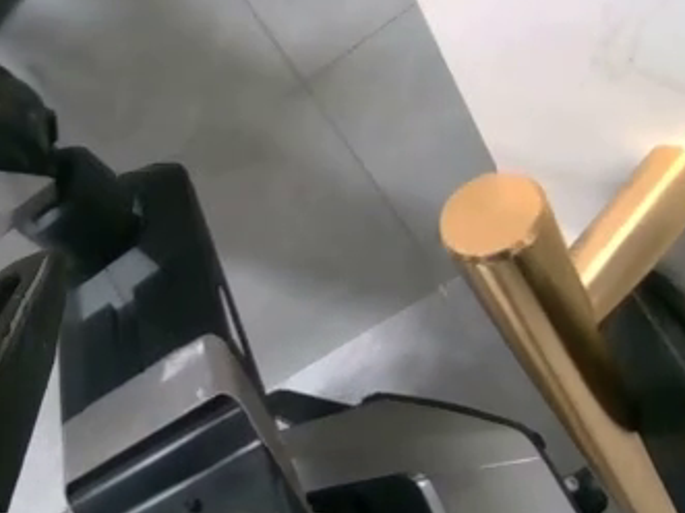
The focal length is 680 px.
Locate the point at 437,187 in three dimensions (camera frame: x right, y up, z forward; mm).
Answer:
(111, 82, 828)

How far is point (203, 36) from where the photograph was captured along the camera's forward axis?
24.28 inches

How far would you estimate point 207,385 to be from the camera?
0.43 metres

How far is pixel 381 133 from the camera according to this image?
75.1 centimetres

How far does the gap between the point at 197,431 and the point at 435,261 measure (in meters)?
0.56

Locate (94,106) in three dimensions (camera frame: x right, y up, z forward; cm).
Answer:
(-23.7, 14.3, 63.2)

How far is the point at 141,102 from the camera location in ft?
2.12

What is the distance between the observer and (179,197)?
557 mm

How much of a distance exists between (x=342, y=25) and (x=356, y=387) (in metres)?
0.51

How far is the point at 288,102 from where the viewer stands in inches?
27.22

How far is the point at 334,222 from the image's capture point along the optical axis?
82.5 centimetres

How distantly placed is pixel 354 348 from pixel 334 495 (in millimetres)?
344

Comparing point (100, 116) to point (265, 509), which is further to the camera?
point (100, 116)

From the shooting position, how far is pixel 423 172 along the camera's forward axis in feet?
2.64

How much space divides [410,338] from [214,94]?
0.46 metres

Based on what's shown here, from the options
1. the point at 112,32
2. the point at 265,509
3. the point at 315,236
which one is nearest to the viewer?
the point at 265,509

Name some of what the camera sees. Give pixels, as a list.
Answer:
- handle [551,332]

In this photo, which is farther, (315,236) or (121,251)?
(315,236)
